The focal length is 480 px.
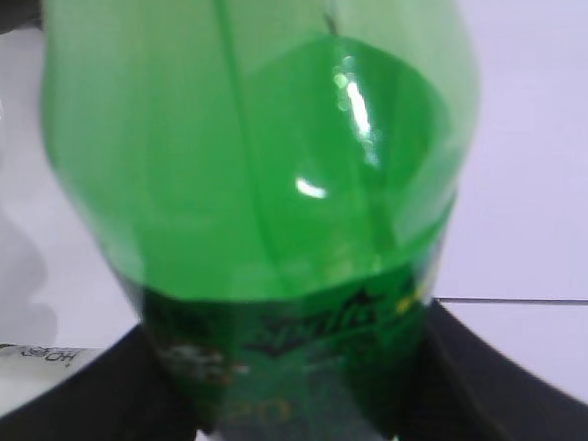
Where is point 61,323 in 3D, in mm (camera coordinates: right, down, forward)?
(-148, 65, 316)

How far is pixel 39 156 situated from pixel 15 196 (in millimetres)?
33

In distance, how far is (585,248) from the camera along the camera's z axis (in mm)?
293

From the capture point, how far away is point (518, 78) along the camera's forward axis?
316 mm

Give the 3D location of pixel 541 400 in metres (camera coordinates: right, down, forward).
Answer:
(0.034, 0.025, 0.067)

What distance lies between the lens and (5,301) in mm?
300

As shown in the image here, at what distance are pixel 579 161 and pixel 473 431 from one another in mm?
290

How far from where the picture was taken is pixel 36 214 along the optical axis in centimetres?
32.0

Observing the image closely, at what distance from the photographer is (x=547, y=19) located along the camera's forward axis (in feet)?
1.033

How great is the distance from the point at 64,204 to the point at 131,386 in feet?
0.964

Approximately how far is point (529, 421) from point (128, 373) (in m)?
0.057

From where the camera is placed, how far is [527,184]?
12.06 inches

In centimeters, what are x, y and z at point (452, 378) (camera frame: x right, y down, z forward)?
(2.4, 2.4, 7.4)

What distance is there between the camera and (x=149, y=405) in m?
0.075

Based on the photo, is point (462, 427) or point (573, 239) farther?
point (573, 239)

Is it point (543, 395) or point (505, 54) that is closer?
point (543, 395)

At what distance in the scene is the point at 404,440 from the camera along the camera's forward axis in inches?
4.00

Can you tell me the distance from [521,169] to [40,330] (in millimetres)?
322

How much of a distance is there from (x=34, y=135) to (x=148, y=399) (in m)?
0.298

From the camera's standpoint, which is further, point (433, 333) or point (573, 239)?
point (573, 239)

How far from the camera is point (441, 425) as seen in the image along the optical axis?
0.254 ft
